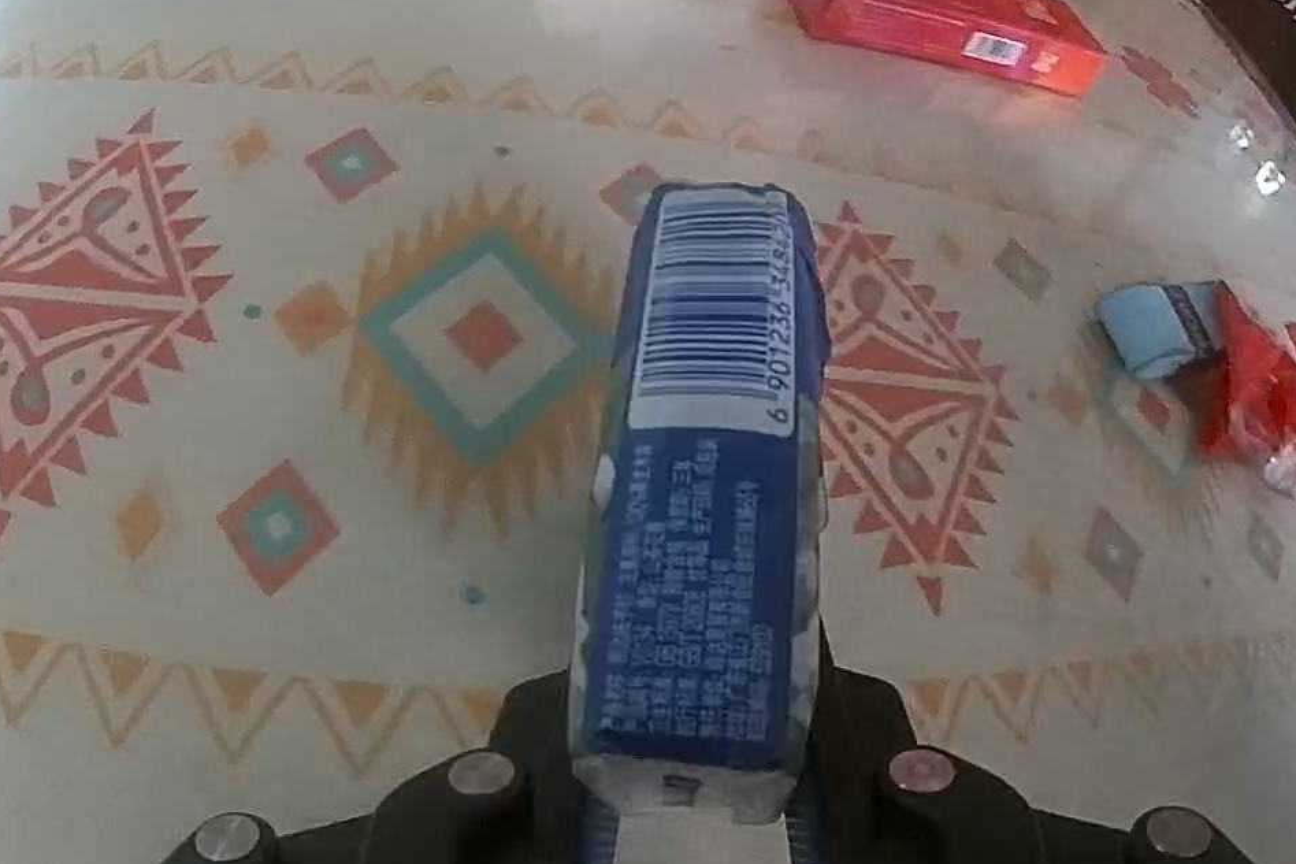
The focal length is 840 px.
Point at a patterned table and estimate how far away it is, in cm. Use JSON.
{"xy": [26, 58], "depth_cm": 16.4}
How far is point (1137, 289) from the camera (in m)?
0.23
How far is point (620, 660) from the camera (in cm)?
7.6
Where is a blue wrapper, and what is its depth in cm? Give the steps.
Position in the image: (710, 468)
Edges: (593, 491), (822, 509)
Apparent size = √((822 - 593)² + (509 - 491)²) = 230 px
Physical size ≈ 2.4 cm
Distance = focal length · physical size / apparent size = 840 · 2.4 / 230 = 8.8 cm
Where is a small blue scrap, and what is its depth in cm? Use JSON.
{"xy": [1155, 332], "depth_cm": 22.1}
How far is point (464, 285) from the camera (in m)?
0.17
